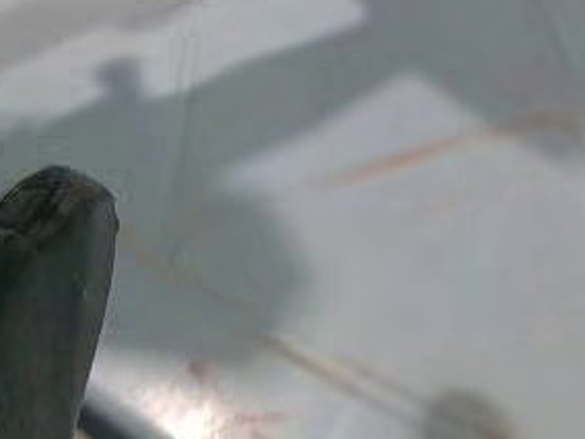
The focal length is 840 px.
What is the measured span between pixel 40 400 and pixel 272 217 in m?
0.117

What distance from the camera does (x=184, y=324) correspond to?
17.8 cm

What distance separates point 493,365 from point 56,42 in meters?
0.195

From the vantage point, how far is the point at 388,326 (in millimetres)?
164

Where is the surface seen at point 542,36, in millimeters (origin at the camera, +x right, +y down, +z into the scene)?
(67, -49, 218)

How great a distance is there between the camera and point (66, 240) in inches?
3.39

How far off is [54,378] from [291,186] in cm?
12.1

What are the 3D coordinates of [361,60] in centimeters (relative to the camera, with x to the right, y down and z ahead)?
(1.9, -4.4, 23.1)

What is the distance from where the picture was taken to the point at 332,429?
0.152 metres

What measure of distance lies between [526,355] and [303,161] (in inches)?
3.06

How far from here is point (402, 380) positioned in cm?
15.5

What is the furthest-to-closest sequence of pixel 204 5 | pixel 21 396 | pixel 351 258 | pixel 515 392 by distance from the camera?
pixel 204 5 > pixel 351 258 > pixel 515 392 > pixel 21 396

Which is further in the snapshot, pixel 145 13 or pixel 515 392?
pixel 145 13

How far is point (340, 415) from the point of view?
0.154 meters

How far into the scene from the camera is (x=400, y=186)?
0.191 m

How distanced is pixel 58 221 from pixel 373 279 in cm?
9.8

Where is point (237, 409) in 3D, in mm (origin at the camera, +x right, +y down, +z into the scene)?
(-10, 36, 160)

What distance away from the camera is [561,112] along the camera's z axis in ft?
0.639

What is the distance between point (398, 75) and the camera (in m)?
0.222

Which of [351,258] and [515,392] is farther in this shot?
[351,258]

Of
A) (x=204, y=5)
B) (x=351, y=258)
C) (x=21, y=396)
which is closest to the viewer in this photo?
(x=21, y=396)

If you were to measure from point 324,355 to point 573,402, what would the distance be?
0.047 meters

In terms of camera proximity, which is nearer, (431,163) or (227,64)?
(431,163)
